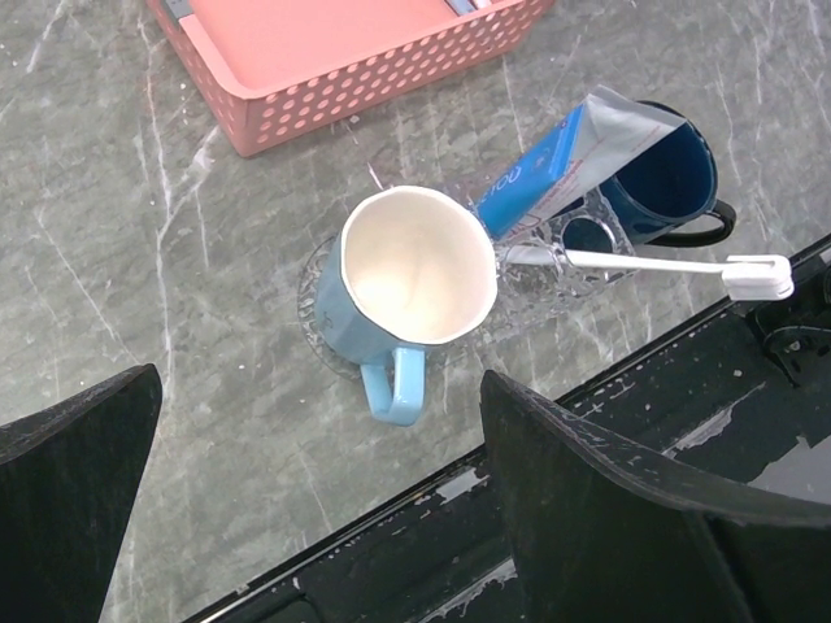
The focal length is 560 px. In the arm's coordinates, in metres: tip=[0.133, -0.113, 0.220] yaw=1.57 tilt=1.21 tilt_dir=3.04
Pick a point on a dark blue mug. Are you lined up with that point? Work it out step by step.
Dark blue mug: at (661, 191)
Spot straight below the gripper: (246, 445)
Error right in the picture ~ 0.289 m
Error up in the picture ~ 0.186 m
Picture right, in the arm's axes = (cos(yaw), sin(yaw)) = (cos(1.57), sin(1.57)) = (0.001, 1.000)
Picture up, in the arm's axes = (-sin(yaw), cos(yaw)) = (-1.000, 0.001)
Move = error right * picture right + error up * picture up = 0.289 * (0.001, 1.000) + 0.186 * (-1.000, 0.001) = (-0.186, 0.289) m
Goal = tip + move = (0.133, -0.113) + (-0.186, 0.289) = (-0.053, 0.176) m
Distance to move = sqrt((-0.186)**2 + 0.289**2) = 0.344 m
Lined up (within 0.02 m)? 0.344 >= 0.02, so no
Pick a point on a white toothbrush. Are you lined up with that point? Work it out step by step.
White toothbrush: at (757, 278)
Spot straight below the gripper: (246, 445)
Error right in the picture ~ 0.239 m
Error up in the picture ~ 0.076 m
Picture right, in the arm's axes = (cos(yaw), sin(yaw)) = (cos(1.57), sin(1.57)) = (0.001, 1.000)
Picture up, in the arm's axes = (-sin(yaw), cos(yaw)) = (-1.000, 0.001)
Move = error right * picture right + error up * picture up = 0.239 * (0.001, 1.000) + 0.076 * (-1.000, 0.001) = (-0.076, 0.239) m
Goal = tip + move = (0.133, -0.113) + (-0.076, 0.239) = (0.057, 0.126) m
Distance to move = sqrt((-0.076)**2 + 0.239**2) = 0.251 m
Lined up (within 0.02 m)? 0.251 >= 0.02, so no
